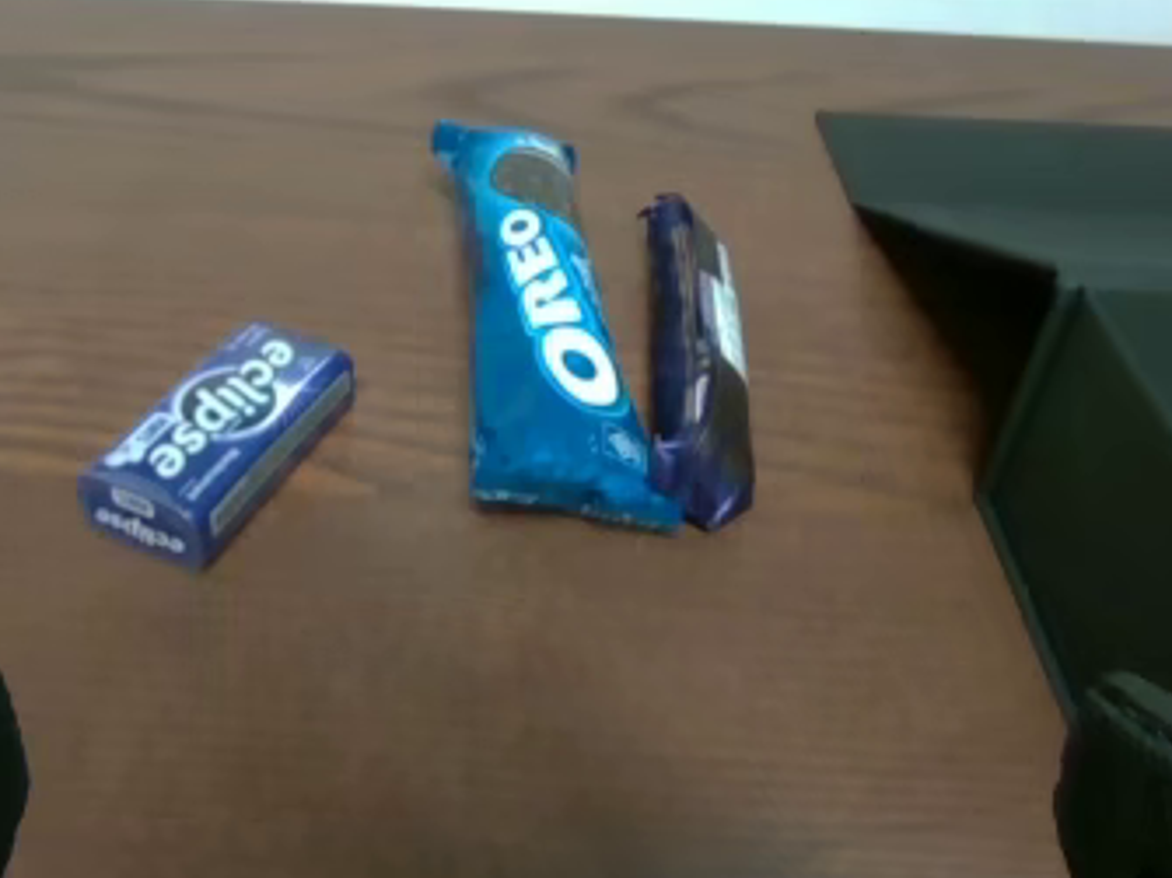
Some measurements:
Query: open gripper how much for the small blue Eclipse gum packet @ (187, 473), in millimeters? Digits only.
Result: 39
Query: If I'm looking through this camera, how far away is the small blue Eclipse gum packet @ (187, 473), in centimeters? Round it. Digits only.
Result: 30
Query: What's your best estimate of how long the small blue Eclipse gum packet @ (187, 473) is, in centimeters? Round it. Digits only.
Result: 8
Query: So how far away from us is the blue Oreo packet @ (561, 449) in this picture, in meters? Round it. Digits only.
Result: 0.30
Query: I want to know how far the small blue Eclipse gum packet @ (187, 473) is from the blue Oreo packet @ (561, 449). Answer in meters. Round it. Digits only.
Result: 0.10
